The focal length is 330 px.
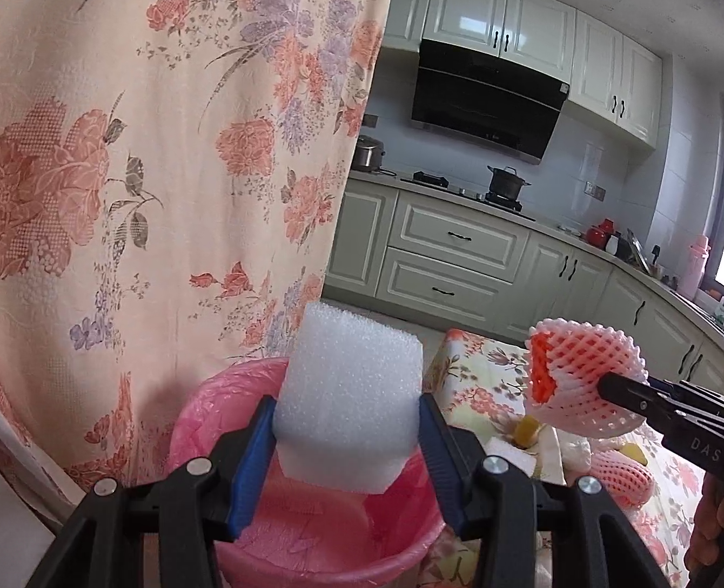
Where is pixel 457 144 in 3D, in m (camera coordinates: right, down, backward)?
(0.639, -1.000, -1.997)

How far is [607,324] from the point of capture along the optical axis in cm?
147.3

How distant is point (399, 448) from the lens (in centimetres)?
10.6

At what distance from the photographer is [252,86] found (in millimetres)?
275

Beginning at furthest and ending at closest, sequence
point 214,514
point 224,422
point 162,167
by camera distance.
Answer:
point 224,422, point 162,167, point 214,514

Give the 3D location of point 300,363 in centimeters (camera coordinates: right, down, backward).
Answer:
(-2.2, 2.5, -11.9)

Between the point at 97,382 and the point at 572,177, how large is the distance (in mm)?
2525

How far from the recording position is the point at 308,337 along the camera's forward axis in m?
0.126

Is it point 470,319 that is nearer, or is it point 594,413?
point 594,413

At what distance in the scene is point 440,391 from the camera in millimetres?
490

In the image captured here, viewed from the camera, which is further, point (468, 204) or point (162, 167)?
point (468, 204)

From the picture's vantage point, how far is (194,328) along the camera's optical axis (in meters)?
0.324

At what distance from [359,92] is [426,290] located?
4.552 feet

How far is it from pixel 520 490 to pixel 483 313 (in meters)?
1.879

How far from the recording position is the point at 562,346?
0.186 m

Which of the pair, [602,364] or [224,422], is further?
[224,422]

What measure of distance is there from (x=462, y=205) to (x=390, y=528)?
1.627 metres

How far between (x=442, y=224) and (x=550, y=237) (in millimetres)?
610

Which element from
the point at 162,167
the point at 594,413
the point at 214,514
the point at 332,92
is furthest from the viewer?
the point at 332,92

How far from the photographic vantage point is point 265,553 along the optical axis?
246 mm

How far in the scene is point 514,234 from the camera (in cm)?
163.7

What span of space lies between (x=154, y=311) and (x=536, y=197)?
2303mm

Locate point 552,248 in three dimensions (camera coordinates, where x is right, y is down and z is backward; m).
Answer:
(1.040, -0.268, -1.602)
